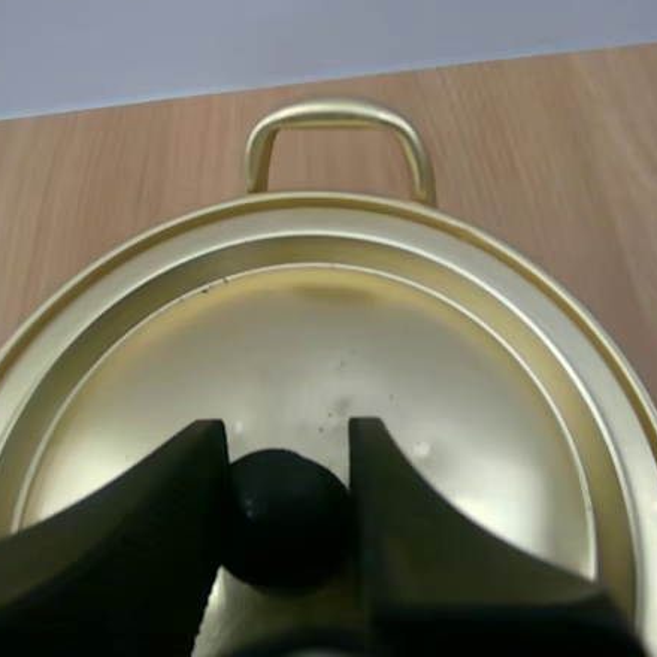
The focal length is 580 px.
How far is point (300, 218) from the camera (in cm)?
15.1
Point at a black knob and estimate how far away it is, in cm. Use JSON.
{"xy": [288, 514], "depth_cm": 10.6}
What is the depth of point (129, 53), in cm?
26.4
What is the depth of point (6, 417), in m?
0.14
